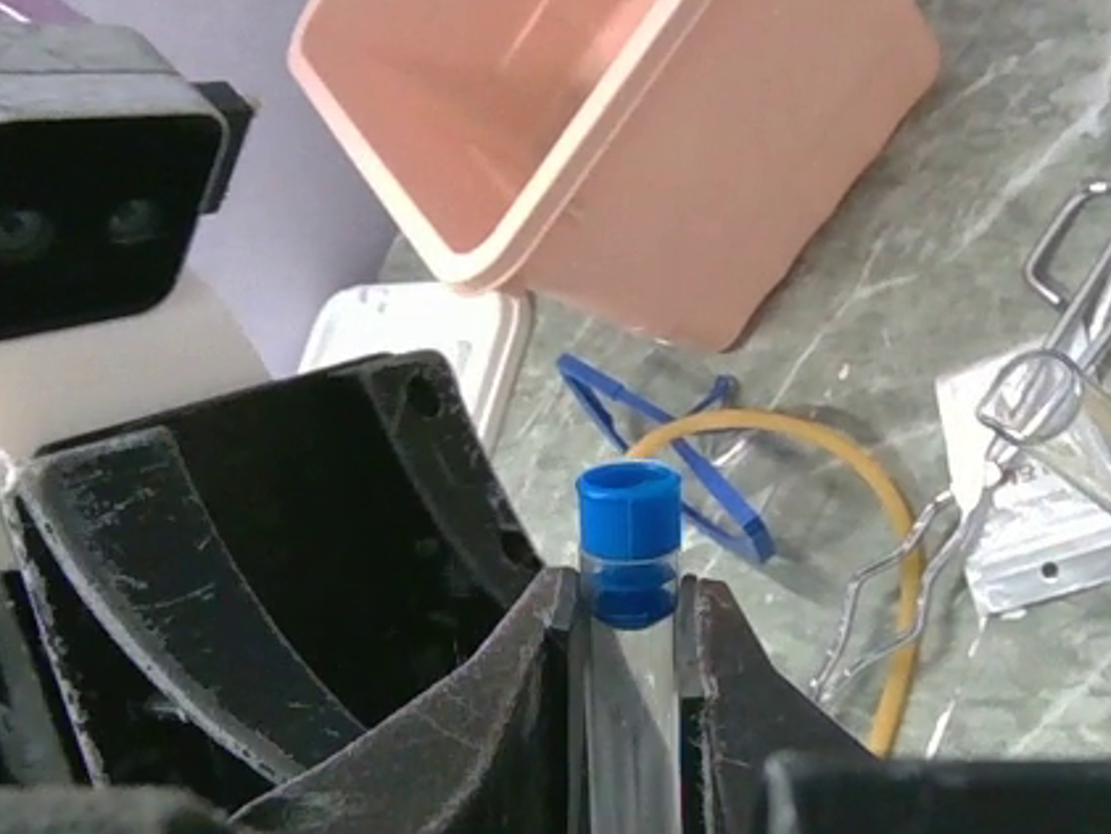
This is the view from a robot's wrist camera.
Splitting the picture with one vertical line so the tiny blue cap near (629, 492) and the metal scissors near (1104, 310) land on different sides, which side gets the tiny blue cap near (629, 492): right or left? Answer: left
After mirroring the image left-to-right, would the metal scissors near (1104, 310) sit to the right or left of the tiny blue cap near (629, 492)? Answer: left
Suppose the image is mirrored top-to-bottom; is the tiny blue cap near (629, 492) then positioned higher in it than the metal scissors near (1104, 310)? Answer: yes
